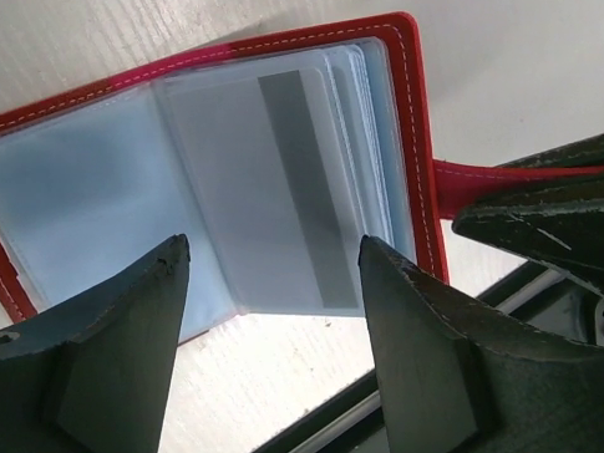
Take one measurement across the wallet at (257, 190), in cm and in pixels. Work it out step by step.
Physical span ≈ 9.7 cm
Endpoints: (229, 42), (281, 312)
Apparent span = √((281 − 229)² + (312 − 42)²) = 275 px
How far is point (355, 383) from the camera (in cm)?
24.3
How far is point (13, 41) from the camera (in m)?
0.139
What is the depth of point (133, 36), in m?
0.153
